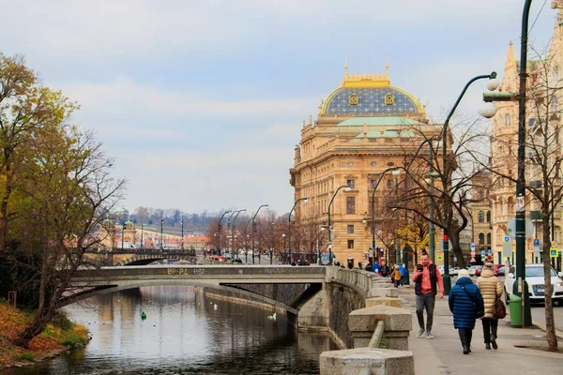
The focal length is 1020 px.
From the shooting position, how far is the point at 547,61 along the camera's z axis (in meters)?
24.5

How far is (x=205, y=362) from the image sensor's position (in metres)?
52.8

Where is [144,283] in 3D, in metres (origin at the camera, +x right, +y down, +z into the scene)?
(-8.58, 6.00, 63.91)

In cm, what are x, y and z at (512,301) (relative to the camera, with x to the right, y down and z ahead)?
(600, 296, 2655)

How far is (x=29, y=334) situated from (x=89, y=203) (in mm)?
8439

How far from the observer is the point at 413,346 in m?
20.6

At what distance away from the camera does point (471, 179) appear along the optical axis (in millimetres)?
44500

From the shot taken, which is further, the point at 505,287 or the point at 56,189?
the point at 56,189

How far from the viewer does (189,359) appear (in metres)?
54.0

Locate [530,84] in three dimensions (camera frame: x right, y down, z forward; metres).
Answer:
(6.66, -2.75, 27.38)

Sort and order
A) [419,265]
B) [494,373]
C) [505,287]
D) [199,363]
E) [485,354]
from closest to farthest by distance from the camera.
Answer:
[494,373] → [485,354] → [419,265] → [505,287] → [199,363]

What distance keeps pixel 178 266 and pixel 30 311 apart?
33.5 ft

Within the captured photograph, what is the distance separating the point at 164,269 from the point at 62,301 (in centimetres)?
721

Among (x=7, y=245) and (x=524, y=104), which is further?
(x=7, y=245)

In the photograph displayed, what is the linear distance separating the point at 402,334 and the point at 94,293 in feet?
161

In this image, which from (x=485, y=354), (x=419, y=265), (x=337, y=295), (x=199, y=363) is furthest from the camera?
(x=337, y=295)

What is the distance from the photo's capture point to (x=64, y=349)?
2172 inches

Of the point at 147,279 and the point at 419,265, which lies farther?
the point at 147,279

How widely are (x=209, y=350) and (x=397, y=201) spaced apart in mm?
22891

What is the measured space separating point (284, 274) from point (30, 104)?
19299 millimetres

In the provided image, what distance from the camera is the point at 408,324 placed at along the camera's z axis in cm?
1602

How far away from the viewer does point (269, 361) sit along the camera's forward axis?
53000 millimetres

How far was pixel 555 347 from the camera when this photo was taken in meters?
21.1
